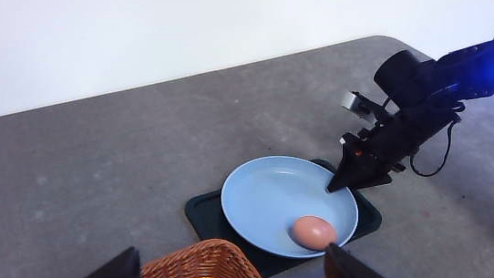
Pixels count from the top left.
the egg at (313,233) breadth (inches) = 1.6
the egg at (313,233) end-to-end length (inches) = 2.4
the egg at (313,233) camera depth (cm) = 55.6
